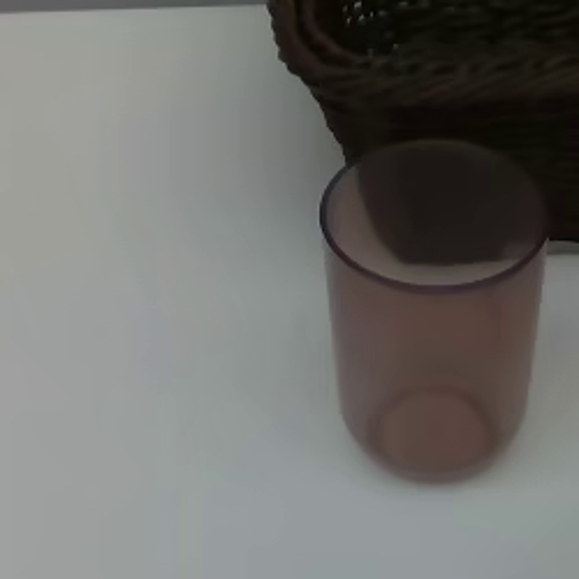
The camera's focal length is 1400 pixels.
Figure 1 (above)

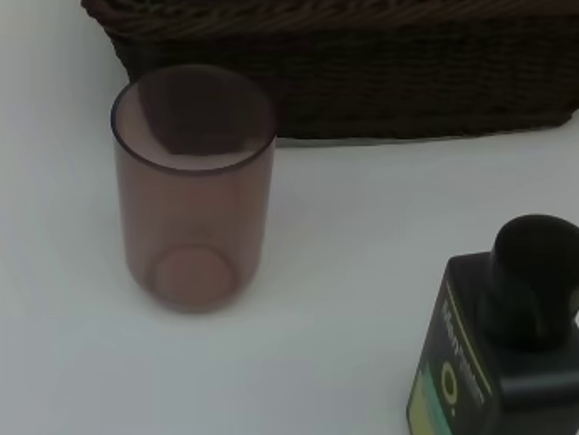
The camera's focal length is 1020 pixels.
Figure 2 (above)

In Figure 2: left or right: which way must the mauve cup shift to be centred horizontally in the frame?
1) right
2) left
1

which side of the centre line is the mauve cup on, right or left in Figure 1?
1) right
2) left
1

